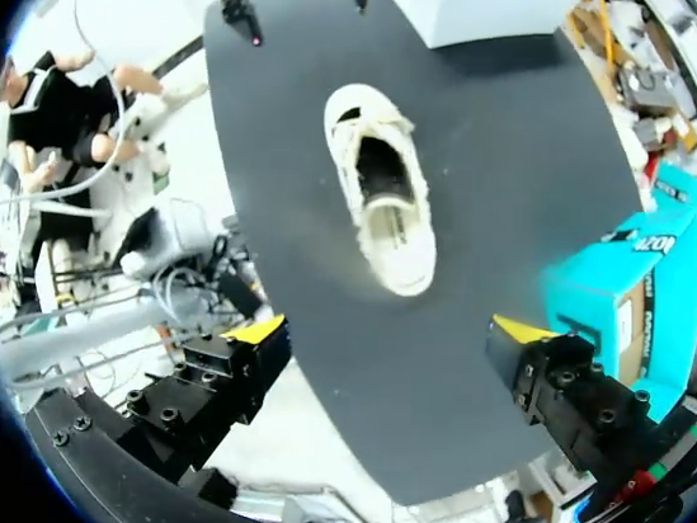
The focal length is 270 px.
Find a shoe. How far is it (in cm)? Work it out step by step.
Pixel: (370, 142)
Edges: (345, 198), (424, 180)
Apparent size = sqrt((424 - 345)^2 + (198 - 180)^2) = 81 px
Actual size: about 8.3 cm
Depth = focal length * actual size / apparent size = 270 * 8.3 / 81 = 27.7 cm
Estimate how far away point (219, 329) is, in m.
0.87
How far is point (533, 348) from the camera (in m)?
0.07
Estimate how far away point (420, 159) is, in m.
0.34
